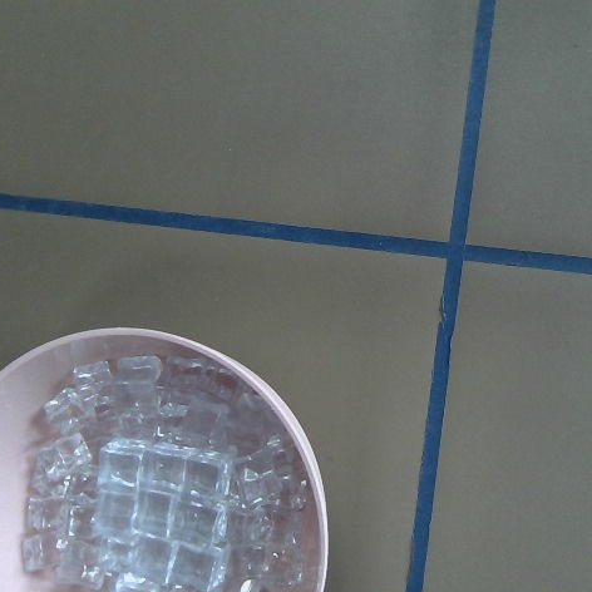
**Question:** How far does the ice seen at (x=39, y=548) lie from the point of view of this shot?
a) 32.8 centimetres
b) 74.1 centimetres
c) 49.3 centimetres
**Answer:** a)

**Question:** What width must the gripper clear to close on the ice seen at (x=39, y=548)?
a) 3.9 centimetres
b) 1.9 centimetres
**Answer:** b)

